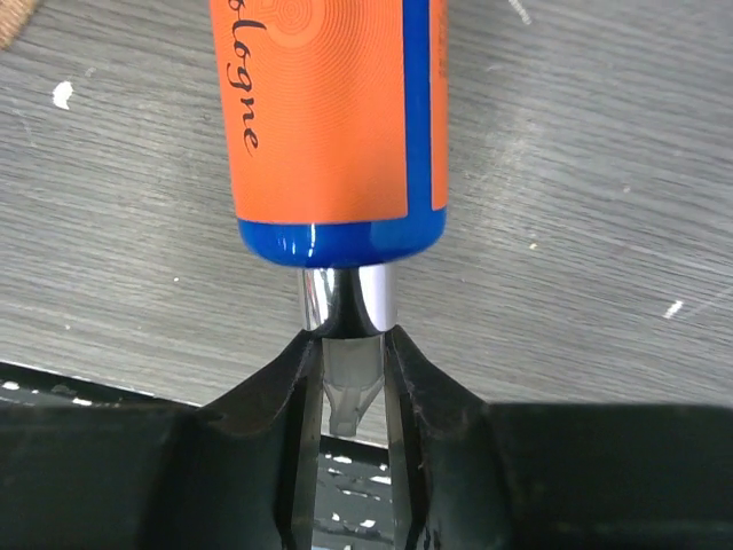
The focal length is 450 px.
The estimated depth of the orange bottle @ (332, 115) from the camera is 9.6cm.
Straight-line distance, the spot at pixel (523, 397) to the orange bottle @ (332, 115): 14.6cm.
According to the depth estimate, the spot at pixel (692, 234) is 16.0cm from the camera.
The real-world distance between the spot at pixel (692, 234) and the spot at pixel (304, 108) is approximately 14.8cm.
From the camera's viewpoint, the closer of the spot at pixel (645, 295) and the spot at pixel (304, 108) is the spot at pixel (304, 108).
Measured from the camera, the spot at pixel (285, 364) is 10.7cm away.
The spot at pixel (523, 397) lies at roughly 18.8cm from the camera.
